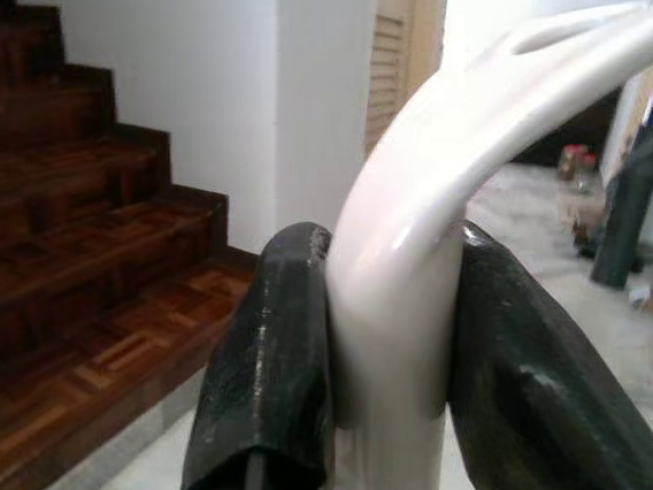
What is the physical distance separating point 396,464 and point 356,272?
35 mm

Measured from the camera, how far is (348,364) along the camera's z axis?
69 millimetres

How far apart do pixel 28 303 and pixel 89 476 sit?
36.3cm

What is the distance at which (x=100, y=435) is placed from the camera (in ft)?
2.877

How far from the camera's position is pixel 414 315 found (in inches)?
2.51

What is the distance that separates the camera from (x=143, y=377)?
94.5 cm

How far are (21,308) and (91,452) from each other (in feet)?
1.045

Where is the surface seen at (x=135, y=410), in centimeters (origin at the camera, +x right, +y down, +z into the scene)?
(-38.9, 33.5, 93.7)

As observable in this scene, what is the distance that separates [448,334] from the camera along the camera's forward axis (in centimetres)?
6.7

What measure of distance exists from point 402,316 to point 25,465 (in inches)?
37.58

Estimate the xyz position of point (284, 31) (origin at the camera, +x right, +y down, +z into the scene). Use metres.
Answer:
(-0.100, -0.510, 1.110)

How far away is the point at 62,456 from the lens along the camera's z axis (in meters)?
0.821

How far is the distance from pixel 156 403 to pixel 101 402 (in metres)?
0.134

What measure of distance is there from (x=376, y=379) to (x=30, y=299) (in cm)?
106.4

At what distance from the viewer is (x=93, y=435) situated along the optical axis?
2.836ft

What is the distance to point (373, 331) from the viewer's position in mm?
65

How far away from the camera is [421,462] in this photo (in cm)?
8.0

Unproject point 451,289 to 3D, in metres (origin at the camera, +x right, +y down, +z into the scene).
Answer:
(0.018, 0.006, 0.066)
